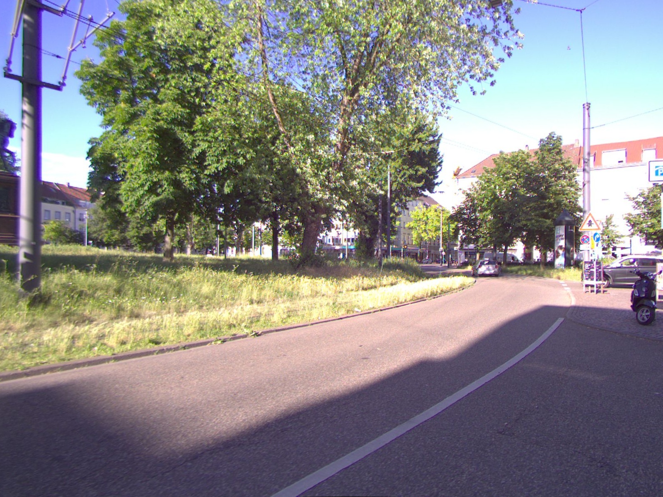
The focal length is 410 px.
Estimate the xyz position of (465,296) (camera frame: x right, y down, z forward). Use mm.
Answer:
(4829, 1653, 14376)

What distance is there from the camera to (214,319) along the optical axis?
846cm

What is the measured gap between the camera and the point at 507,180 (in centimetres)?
4348

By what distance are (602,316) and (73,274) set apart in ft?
43.7

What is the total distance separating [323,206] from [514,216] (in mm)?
24144

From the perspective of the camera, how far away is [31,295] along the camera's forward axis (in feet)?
31.9

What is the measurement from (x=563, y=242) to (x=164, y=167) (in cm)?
2998

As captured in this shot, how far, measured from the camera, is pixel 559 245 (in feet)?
107

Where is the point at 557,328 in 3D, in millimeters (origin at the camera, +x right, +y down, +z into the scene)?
(4489, 1528, 7862)

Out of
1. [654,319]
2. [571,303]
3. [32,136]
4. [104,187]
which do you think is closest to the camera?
[654,319]

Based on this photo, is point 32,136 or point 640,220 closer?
point 32,136

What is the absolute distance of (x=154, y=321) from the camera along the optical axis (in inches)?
346

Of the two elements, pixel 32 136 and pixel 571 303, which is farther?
pixel 571 303

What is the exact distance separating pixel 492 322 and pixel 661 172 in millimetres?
4259

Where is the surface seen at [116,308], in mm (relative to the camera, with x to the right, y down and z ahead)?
(-5268, 1413, 10267)

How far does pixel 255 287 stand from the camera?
45.3ft

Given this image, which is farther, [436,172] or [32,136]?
[436,172]

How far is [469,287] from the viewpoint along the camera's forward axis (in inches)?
729

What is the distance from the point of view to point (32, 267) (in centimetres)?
977

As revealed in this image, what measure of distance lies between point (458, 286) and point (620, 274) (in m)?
8.11

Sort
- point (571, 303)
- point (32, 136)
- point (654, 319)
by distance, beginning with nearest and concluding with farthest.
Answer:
1. point (654, 319)
2. point (32, 136)
3. point (571, 303)

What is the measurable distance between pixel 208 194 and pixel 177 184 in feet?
11.6

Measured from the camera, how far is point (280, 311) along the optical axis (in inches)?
391
